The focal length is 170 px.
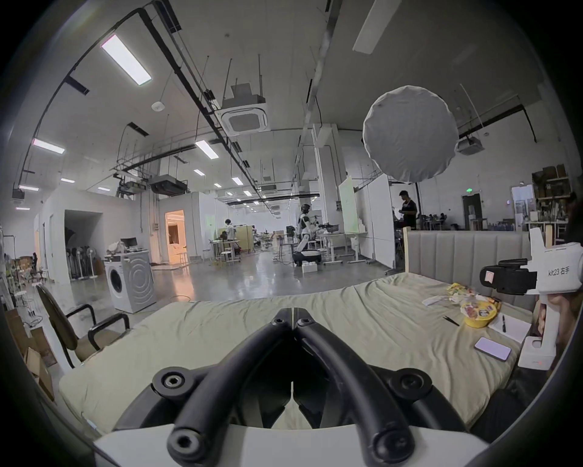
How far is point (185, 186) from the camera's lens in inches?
253.95

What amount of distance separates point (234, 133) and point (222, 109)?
85.7 cm

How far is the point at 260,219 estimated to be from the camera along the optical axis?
738.2cm

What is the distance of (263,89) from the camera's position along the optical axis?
393.1 cm

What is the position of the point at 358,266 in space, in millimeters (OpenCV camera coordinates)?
(1458, 714, 3585)

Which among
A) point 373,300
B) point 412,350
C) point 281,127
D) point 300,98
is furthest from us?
point 281,127

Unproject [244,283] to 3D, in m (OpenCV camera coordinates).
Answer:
(-0.970, 1.005, 3.384)

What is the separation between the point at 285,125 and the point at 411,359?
7247mm

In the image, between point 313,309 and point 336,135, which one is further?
point 336,135

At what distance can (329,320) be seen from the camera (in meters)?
0.775

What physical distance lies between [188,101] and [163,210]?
15.601ft

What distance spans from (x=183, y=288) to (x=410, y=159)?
4.218m

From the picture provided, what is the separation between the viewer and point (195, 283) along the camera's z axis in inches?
135.57

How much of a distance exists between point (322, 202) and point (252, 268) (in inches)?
135.35

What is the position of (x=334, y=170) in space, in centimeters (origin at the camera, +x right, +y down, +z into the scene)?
(161.4, -239.8, 609.6)

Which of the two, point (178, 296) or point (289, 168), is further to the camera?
point (289, 168)

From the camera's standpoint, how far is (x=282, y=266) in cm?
460.2

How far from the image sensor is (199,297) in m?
2.591

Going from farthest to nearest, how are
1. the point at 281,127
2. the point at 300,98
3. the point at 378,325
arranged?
the point at 281,127 → the point at 300,98 → the point at 378,325

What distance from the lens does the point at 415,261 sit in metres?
1.146

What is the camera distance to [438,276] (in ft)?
2.952

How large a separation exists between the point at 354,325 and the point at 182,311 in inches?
41.40

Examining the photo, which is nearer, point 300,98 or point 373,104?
point 373,104
